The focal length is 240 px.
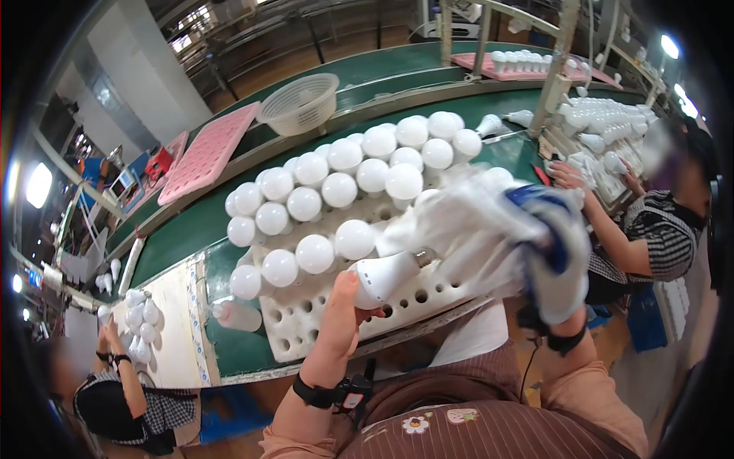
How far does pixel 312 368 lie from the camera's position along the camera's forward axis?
0.264 metres

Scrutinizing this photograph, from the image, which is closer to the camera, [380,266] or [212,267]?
[380,266]

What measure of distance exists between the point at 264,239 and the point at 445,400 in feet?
1.578

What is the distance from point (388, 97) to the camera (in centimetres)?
68.6

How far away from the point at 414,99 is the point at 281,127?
45.5 cm

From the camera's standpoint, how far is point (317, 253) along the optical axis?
374mm

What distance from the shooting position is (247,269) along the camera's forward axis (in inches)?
15.00

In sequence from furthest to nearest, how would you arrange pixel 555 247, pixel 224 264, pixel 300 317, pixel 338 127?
pixel 338 127, pixel 224 264, pixel 300 317, pixel 555 247

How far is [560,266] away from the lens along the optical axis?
0.501 feet

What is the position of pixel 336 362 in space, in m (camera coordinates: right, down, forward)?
(-0.040, 0.161, 0.270)

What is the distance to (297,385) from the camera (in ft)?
0.865

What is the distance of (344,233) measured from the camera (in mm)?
377

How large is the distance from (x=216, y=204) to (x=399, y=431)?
0.847 metres

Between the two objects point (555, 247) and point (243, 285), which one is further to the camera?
point (243, 285)

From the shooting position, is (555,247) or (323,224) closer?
(555,247)

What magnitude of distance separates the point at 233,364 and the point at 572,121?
1229 mm

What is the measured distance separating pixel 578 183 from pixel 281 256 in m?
0.789

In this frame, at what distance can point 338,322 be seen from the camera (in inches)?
10.46

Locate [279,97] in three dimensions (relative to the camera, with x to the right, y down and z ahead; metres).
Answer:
(-0.294, -0.462, 0.641)

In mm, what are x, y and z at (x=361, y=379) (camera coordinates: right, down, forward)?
(-10, 214, 306)

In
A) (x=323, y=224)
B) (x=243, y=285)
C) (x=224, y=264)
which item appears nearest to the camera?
(x=243, y=285)

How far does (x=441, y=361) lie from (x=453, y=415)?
0.291m

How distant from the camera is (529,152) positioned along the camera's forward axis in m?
0.600
